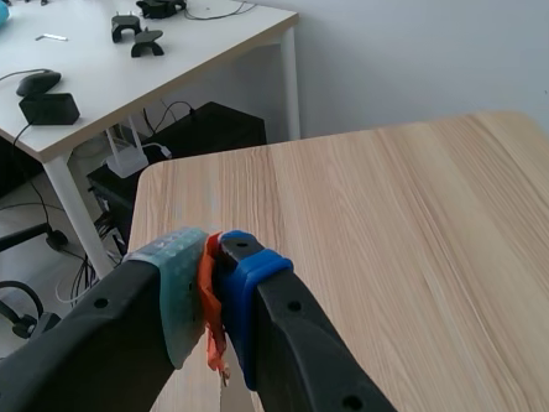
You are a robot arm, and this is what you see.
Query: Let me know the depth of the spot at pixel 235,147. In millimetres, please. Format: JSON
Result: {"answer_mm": 1275}
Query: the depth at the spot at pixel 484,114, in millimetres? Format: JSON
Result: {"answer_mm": 763}
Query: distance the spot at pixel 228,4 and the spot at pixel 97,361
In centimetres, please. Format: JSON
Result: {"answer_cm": 131.5}
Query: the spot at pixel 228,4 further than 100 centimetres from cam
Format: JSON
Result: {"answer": true}
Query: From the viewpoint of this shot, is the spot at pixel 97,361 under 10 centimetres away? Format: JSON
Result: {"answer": true}
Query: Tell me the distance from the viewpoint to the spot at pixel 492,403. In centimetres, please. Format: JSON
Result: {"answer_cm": 41.5}
